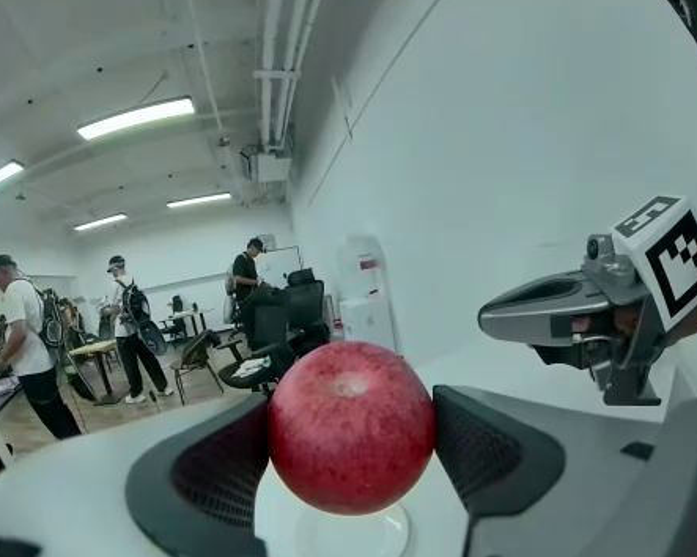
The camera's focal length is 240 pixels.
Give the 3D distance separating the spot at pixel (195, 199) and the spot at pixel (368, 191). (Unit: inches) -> 147.8 in
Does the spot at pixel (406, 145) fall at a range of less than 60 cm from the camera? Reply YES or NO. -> NO
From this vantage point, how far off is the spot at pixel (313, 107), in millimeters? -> 2333 mm
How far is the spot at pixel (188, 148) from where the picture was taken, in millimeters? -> 3019 mm
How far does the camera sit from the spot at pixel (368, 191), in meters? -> 1.657 m
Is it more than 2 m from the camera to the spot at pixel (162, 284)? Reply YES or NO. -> YES
